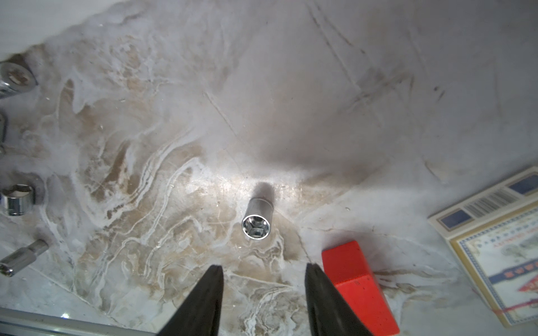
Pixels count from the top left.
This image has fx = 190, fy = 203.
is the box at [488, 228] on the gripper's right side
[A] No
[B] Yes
[B]
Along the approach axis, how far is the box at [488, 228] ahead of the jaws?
0.8 inches
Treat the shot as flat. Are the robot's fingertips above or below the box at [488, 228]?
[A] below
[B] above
[A]
